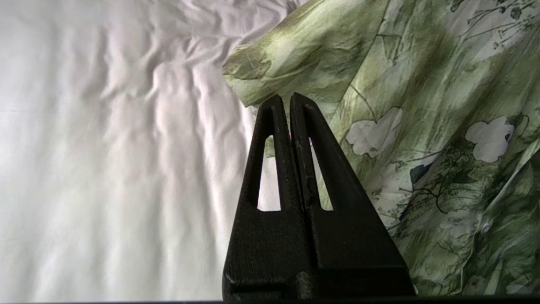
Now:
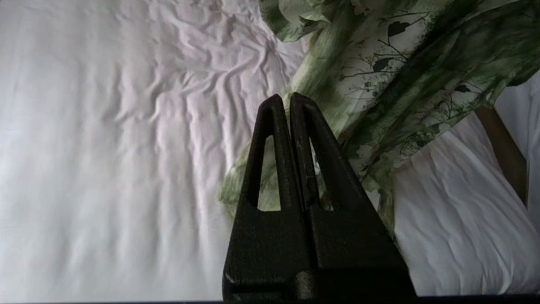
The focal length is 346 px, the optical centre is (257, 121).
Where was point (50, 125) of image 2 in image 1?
[12, 105]
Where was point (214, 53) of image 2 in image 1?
[224, 15]
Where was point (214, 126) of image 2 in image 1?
[229, 104]
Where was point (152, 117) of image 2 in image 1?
[149, 93]
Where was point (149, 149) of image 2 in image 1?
[145, 134]
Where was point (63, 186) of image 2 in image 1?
[28, 187]
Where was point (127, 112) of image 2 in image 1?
[116, 88]
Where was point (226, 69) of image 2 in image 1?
[240, 35]
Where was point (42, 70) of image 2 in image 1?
[2, 35]
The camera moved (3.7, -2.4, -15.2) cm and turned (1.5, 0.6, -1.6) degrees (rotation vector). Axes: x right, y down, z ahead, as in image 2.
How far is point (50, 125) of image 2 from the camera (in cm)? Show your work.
Match in image 1: (12, 105)
Lens distortion: small
Corrected for the turn = (12, 105) rotated by (-1.5, -0.6, 1.6) degrees = (7, 107)
Shift in x = 7 - 50 = -43 px
Pixels from centre = 7 - 257 = -250 px
Depth = (focal length * move right - pixels from centre * move ahead) / shift = (346 * 3.7 - (-250) * (-15.2)) / (-43) = (1280.2 - 3800) / (-43) = -2519.8 / (-43) = 58.6 cm
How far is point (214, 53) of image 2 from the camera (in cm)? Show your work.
Match in image 1: (224, 15)
Lens distortion: small
Corrected for the turn = (224, 15) rotated by (-1.5, -0.6, 1.6) degrees = (223, 24)
Shift in y = 24 - 53 = -29 px
Pixels from centre = 24 - 121 = -97 px
Depth = (focal length * move down - pixels from centre * move ahead) / shift = (346 * (-2.4) - (-97) * (-15.2)) / (-29) = (-830.4 - 1474.4) / (-29) = -2304.8 / (-29) = 79.5 cm
